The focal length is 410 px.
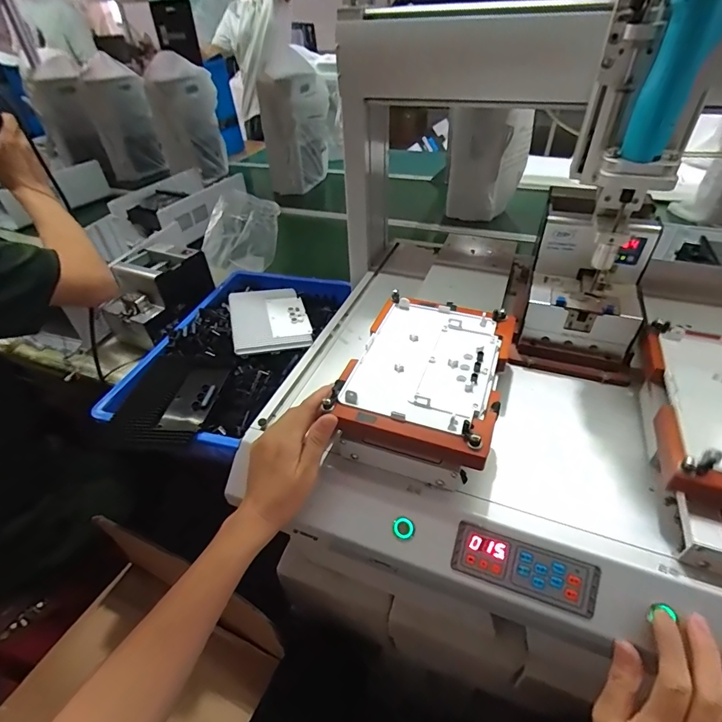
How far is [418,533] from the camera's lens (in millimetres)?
385

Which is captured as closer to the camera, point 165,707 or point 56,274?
point 165,707

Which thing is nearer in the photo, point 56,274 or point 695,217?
point 56,274

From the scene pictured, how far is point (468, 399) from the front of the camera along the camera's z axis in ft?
1.312

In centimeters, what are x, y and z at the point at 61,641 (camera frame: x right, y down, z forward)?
(-54.4, 51.0, 74.7)

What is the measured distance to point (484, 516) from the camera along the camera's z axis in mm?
376

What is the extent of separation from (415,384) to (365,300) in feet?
0.874

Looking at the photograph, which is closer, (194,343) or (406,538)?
(406,538)

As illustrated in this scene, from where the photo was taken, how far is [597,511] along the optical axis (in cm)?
38.0

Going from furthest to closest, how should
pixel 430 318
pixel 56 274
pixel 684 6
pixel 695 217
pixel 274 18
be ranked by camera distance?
pixel 274 18 → pixel 695 217 → pixel 56 274 → pixel 430 318 → pixel 684 6

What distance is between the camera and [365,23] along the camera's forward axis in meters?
0.492

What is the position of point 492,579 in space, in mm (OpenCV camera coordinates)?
(116, 192, 361)

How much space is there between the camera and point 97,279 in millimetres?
869

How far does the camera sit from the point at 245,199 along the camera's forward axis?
95.0 cm

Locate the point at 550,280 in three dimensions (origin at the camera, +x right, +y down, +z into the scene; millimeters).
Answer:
(242, -102, 524)

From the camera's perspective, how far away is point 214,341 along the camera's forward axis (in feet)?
2.292

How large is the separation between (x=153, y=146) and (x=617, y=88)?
1.924 metres

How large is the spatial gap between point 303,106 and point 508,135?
70.0 centimetres

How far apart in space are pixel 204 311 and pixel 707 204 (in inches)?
51.31

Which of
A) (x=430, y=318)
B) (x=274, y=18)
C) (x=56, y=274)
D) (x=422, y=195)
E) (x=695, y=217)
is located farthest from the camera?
(x=274, y=18)

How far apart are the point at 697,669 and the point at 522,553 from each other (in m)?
0.131

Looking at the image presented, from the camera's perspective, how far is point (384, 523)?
0.395 m

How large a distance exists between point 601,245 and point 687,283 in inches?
10.96
